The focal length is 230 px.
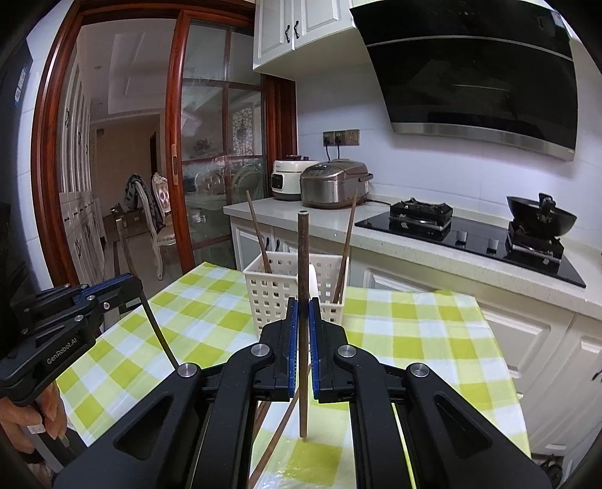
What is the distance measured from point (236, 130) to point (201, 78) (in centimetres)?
43.5

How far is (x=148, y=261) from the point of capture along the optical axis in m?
2.594

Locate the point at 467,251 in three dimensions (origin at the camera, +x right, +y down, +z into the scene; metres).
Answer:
(0.439, 0.006, 0.504)

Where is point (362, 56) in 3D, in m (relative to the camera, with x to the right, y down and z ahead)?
(0.314, -1.014, 0.886)

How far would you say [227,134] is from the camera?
1.269 m

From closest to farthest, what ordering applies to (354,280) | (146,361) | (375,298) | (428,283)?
(146,361)
(375,298)
(428,283)
(354,280)

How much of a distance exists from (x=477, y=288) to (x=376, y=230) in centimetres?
35.4

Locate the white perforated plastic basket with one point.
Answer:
[286,293]

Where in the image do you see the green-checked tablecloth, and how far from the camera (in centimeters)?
[414, 331], 39.6 centimeters

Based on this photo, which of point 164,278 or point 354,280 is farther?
point 164,278

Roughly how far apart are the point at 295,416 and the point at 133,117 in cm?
547.8

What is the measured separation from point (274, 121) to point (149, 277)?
2.080m

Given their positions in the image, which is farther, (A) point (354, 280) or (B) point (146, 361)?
(A) point (354, 280)

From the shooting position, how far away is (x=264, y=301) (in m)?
0.347

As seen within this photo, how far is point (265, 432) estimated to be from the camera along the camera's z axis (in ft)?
0.733

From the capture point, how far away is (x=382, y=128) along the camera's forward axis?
105.6 centimetres

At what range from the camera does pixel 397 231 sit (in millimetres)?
668

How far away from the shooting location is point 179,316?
45.3cm

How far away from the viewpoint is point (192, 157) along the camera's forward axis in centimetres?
114.1
